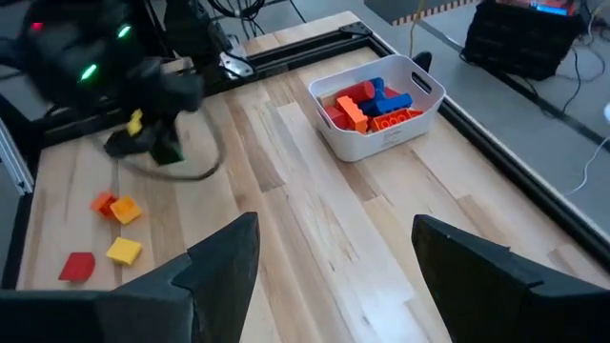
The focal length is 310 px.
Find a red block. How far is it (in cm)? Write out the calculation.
Position in the image: (77, 272)
Endpoints: (77, 252), (77, 281)
Apparent size = 281 − 252 = 29 px
Actual size ≈ 4.0 cm
Depth = focal length × actual size ÷ apparent size = 310 × 4.0 ÷ 29 = 42.8 cm
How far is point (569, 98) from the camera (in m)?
1.835
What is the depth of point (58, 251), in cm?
46.0
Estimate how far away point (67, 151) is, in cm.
59.4
